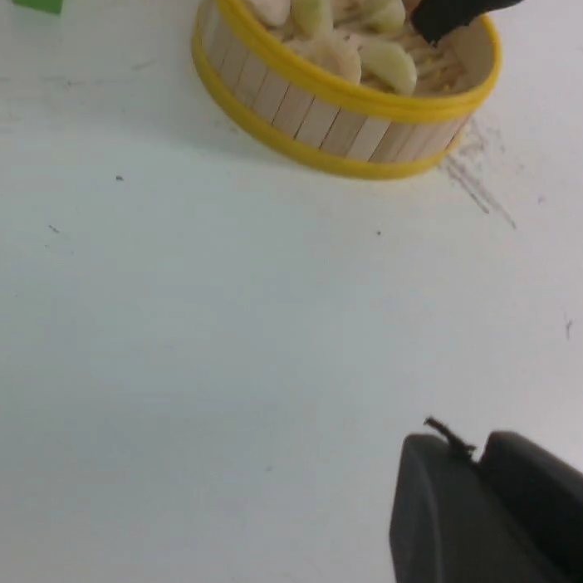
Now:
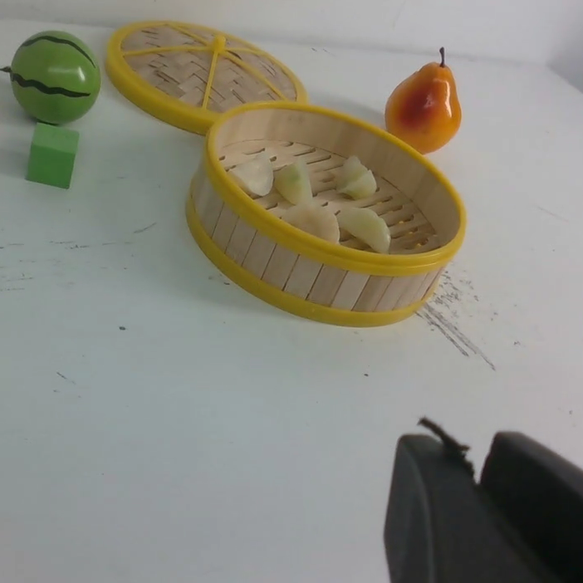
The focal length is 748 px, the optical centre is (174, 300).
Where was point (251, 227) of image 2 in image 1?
[262, 64]
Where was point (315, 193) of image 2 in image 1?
[336, 24]
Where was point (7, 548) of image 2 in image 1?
out of view
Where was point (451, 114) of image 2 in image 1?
out of view
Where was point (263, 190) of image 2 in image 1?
[279, 19]
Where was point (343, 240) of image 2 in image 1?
[364, 80]
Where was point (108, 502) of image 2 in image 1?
[100, 359]
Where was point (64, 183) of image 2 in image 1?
[56, 10]
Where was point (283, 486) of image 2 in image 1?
[283, 346]
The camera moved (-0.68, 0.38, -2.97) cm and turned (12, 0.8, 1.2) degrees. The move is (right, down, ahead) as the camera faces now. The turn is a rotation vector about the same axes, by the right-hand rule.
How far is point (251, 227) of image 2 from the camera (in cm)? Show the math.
Same point in image 1: (262, 64)
Lens distortion: small
With the camera's turn undone = (262, 64) rotated by (-12, -0.8, -1.2) degrees = (245, 226)
Parallax in x = 245 − 251 = -6 px, too small to triangulate
Depth by eye ≈ 54.5 cm
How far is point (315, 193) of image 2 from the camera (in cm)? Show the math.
Same point in image 1: (336, 24)
Lens distortion: small
With the camera's turn undone = (336, 24) rotated by (-12, -0.8, -1.2) degrees = (313, 189)
Parallax in y = 189 − 193 = -4 px, too small to triangulate
Depth by eye ≈ 64.7 cm
